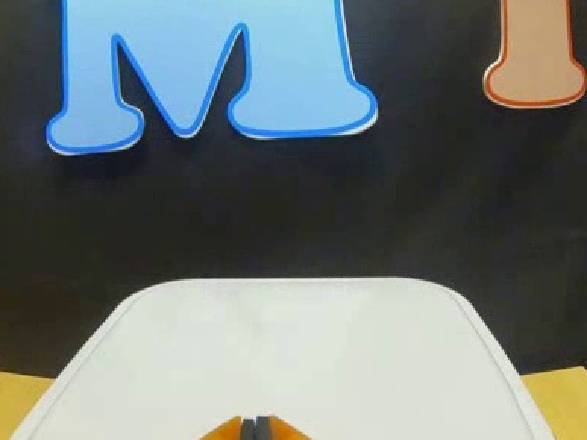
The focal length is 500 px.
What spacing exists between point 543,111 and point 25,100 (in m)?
0.57

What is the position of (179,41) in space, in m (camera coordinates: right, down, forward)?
(-0.107, -0.196, 0.430)

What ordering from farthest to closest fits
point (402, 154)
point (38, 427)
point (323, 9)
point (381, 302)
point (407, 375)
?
point (402, 154) → point (323, 9) → point (381, 302) → point (407, 375) → point (38, 427)

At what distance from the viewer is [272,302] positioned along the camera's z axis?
26.9cm

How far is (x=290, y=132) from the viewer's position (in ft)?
1.48

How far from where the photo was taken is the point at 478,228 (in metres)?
0.52

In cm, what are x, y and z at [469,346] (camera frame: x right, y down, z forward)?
(8.5, 6.8, 21.4)

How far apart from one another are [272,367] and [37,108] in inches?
16.58

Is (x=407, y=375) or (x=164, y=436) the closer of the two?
(x=164, y=436)

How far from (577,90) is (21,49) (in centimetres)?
62.4

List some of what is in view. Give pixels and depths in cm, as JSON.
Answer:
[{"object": "lid", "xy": [281, 380], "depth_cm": 19.6}]

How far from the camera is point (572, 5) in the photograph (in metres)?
0.44

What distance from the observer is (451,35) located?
0.45m

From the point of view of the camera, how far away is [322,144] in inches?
18.69

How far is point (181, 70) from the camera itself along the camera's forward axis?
43.8cm

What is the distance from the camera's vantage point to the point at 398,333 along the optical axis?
9.17 inches

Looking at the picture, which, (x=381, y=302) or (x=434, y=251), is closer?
(x=381, y=302)

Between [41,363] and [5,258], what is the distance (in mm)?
173
